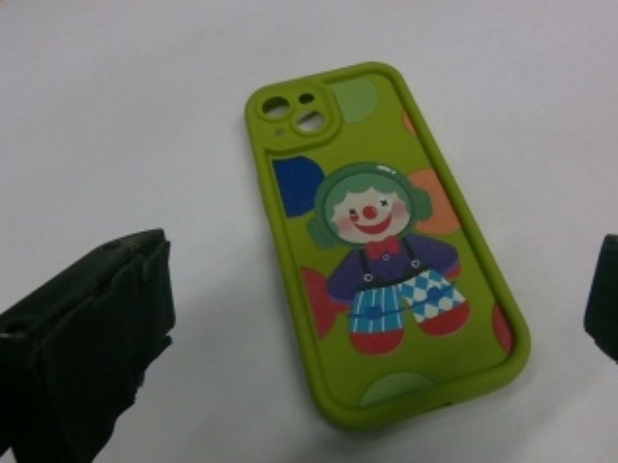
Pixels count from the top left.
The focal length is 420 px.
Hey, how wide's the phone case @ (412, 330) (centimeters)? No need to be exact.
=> 7
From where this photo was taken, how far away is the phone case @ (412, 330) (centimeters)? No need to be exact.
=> 14
